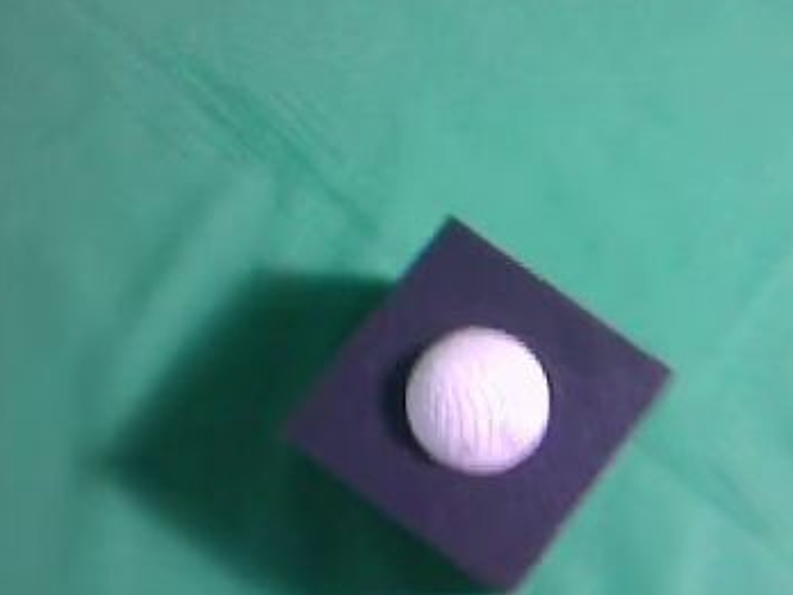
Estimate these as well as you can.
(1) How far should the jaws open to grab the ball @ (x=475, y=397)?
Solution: Approximately 40 millimetres
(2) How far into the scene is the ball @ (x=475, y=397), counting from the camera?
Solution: Approximately 307 millimetres
